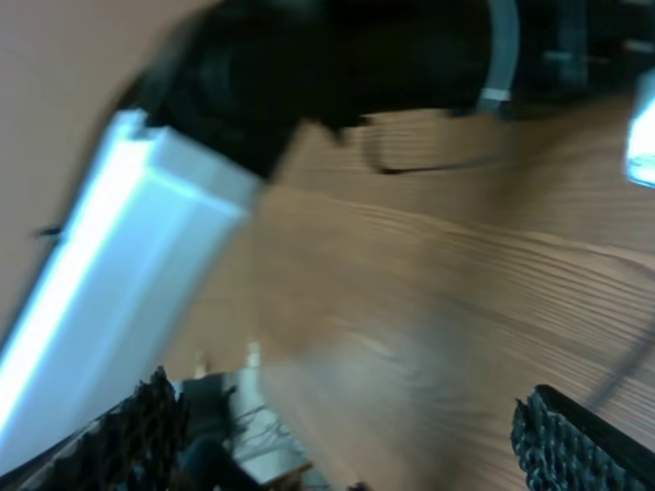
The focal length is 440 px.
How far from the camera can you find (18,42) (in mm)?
679

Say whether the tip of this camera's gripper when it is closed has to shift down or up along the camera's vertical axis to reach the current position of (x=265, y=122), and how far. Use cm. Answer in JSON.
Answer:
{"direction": "up", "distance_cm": 8.2}

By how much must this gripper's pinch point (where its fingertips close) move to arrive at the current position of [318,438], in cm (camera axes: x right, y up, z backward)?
(-2.0, -26.4, -59.3)

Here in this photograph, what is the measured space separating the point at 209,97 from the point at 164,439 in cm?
12.0

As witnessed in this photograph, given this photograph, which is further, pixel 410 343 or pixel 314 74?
pixel 410 343

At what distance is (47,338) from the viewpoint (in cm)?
18.0

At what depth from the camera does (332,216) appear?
0.62 metres

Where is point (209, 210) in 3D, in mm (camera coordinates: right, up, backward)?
(-48, 14, -185)

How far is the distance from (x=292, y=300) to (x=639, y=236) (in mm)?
554

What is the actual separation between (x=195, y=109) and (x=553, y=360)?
30.4 centimetres

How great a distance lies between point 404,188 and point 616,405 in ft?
0.92

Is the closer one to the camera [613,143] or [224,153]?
[224,153]

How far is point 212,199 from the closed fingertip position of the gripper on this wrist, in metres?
0.12

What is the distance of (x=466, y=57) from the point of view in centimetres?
20.0

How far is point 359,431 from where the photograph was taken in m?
0.58

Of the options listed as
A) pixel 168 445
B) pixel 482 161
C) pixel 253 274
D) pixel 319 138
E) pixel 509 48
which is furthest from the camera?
pixel 253 274

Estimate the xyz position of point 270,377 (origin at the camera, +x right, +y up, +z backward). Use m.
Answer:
(-0.106, -0.251, -0.856)

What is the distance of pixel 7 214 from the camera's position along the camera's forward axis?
0.71 m

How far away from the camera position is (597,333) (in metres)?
0.29

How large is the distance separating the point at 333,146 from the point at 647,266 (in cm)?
42.1

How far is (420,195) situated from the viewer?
451 millimetres

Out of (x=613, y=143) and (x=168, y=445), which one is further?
(x=613, y=143)

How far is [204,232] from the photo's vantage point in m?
0.19

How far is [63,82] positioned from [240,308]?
48.9 cm

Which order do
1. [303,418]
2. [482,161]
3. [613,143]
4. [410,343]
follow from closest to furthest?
1. [613,143]
2. [482,161]
3. [410,343]
4. [303,418]

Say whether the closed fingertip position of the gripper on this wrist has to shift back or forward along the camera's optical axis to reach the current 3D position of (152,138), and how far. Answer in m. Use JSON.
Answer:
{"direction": "forward", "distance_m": 0.072}

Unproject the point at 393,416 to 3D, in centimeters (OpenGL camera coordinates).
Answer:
(7.7, -19.8, -50.9)
